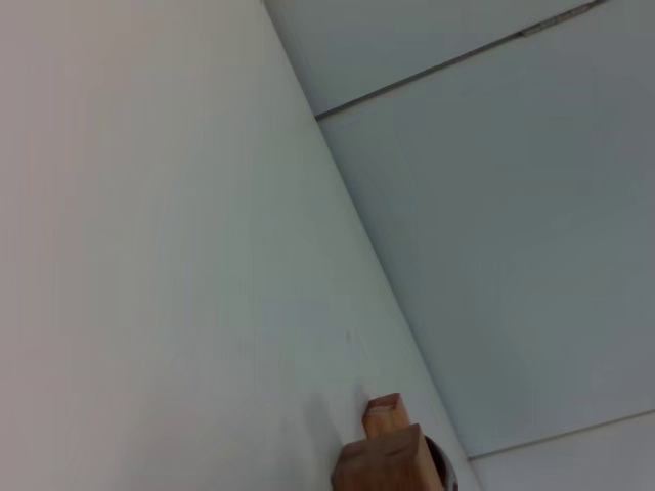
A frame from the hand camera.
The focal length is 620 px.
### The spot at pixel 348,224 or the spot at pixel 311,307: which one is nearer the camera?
Looks like the spot at pixel 311,307.

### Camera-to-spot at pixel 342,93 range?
Estimated at 45.5 centimetres.

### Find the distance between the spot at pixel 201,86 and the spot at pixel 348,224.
About 23.4 centimetres apart.

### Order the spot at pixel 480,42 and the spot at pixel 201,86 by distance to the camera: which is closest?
The spot at pixel 201,86 is closer.

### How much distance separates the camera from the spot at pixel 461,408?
I'd say 62.0 centimetres.

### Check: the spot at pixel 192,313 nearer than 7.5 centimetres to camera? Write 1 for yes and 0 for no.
0

